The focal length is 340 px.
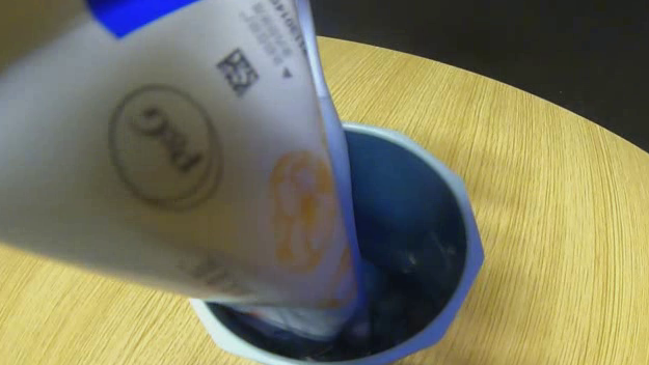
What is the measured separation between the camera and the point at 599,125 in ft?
1.09

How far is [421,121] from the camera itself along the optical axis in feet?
1.05

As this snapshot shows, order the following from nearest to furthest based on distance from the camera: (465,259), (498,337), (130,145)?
(130,145), (465,259), (498,337)

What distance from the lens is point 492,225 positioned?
0.765 feet

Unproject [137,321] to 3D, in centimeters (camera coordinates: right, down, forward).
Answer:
(-12.7, 10.0, 17.9)

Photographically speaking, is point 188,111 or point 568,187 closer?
point 188,111

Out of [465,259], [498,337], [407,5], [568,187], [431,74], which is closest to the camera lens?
[465,259]

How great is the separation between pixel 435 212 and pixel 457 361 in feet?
0.44

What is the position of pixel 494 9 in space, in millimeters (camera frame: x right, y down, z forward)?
(162, -201, 253)

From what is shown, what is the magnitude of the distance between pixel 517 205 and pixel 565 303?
100 mm

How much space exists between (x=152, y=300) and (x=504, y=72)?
0.43 m

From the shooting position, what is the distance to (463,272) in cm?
7.5

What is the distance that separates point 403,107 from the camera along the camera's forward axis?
0.34 meters

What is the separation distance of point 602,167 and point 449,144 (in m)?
0.20

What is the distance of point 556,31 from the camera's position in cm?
23.6

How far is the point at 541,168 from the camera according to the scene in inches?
10.92

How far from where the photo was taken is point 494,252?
0.22 metres

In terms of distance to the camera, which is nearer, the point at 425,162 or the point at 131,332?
the point at 425,162

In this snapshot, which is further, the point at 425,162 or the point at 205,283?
the point at 425,162

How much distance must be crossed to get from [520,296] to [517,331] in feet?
0.10

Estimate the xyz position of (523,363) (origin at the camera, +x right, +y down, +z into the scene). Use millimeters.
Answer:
(130, 125, 155)

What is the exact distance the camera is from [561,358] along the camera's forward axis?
153 millimetres
